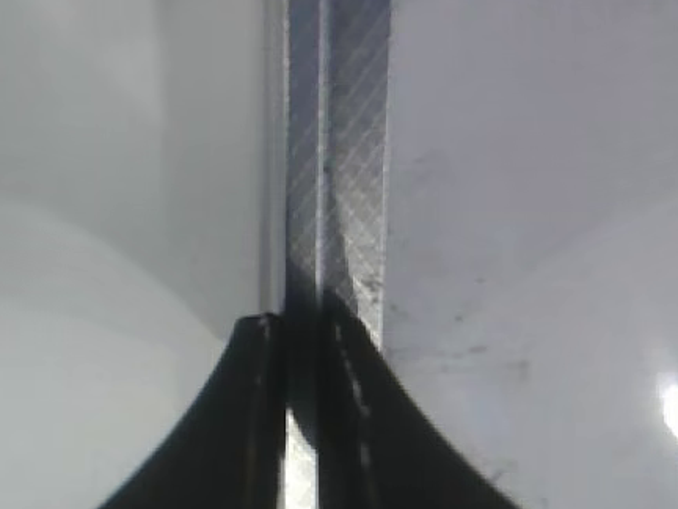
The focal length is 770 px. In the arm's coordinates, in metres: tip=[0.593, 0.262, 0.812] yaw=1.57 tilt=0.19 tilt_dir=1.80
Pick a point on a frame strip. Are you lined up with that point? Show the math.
Frame strip: at (302, 355)
Where the gripper would land: (271, 307)
Offset right in the picture ≈ 0.002 m
Offset up in the picture ≈ 0.001 m
Picture right, in the arm's axes = (cos(yaw), sin(yaw)) = (cos(1.57), sin(1.57)) = (0.001, 1.000)
Picture up, in the arm's axes = (-sin(yaw), cos(yaw)) = (-1.000, 0.001)
Move = offset right × picture right + offset up × picture up = 0.002 × (0.001, 1.000) + 0.001 × (-1.000, 0.001) = (-0.001, 0.002) m
Goal = tip + move = (0.593, 0.262) + (-0.001, 0.002) = (0.592, 0.264) m
Length of the move = √((-0.001)² + 0.002²) = 0.002 m
Lined up (within 0.02 m)? 0.002 < 0.02, so yes
